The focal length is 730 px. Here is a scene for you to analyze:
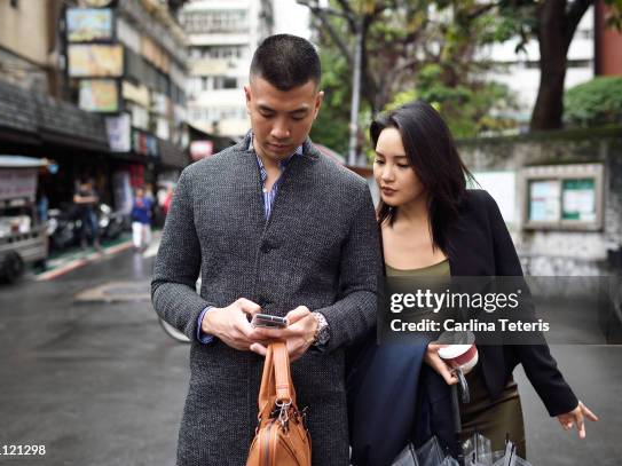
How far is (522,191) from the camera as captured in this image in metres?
10.7

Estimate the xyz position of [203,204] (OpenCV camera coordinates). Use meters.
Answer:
(-0.28, -0.07, 1.90)

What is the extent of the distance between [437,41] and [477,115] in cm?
705

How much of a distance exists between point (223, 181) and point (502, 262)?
933 mm

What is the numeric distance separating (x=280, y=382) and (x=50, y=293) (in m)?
11.4

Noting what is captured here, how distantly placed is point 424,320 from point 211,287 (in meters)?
0.65

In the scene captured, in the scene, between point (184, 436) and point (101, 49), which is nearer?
point (184, 436)

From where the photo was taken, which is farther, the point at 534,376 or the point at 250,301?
the point at 534,376

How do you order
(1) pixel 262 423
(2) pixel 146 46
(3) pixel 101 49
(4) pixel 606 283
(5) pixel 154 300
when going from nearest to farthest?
(1) pixel 262 423 → (5) pixel 154 300 → (4) pixel 606 283 → (3) pixel 101 49 → (2) pixel 146 46

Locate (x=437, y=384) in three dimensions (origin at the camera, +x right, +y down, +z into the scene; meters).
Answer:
(0.36, 0.43, 2.09)

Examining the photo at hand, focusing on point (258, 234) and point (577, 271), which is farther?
point (577, 271)

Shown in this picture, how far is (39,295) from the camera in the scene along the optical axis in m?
11.9

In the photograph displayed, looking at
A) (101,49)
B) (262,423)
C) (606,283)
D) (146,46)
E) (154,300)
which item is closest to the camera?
(262,423)

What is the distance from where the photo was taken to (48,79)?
75.7ft

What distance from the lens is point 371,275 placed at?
1.93 metres

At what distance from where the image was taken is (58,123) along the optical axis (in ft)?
65.7

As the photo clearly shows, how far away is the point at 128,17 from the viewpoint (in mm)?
32000

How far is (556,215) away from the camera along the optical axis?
1035cm

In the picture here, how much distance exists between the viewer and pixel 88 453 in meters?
4.55

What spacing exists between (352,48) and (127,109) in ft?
35.7

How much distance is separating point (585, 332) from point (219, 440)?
1.22 meters

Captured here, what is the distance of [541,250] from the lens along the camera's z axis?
414 inches

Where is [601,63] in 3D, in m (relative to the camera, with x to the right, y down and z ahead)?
(14.52, -8.46, 36.26)
